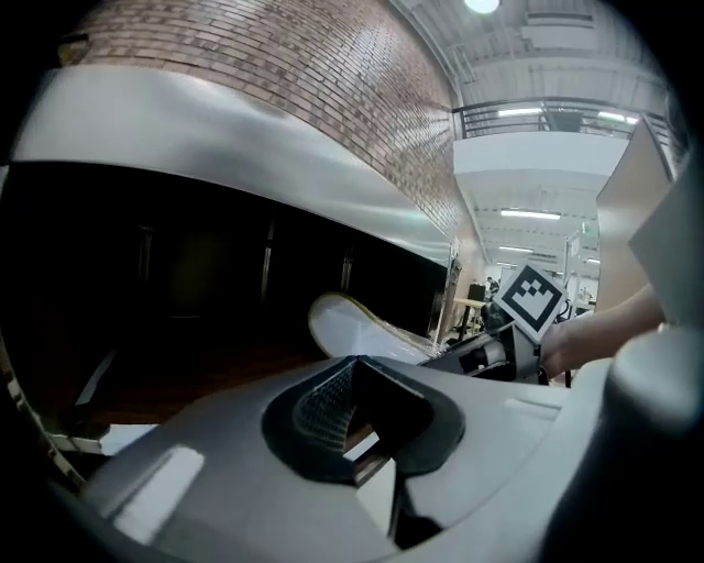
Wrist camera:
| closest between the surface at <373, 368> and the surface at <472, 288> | The surface at <373, 368>. |
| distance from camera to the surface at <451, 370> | 16 centimeters. |
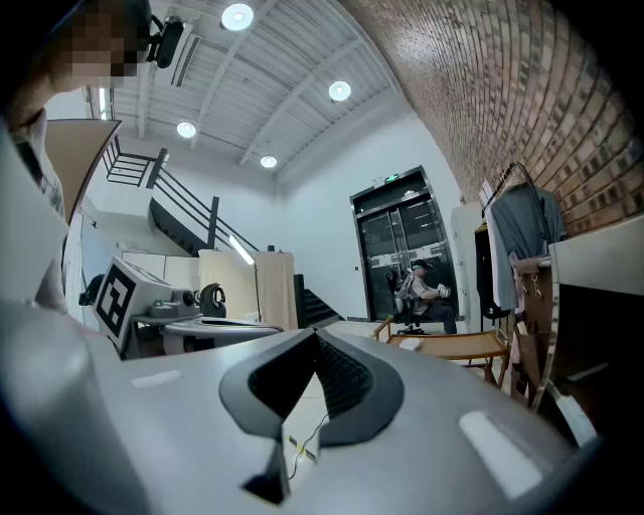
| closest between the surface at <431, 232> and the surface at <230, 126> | The surface at <431, 232>. |
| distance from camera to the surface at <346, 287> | 387 centimeters. |
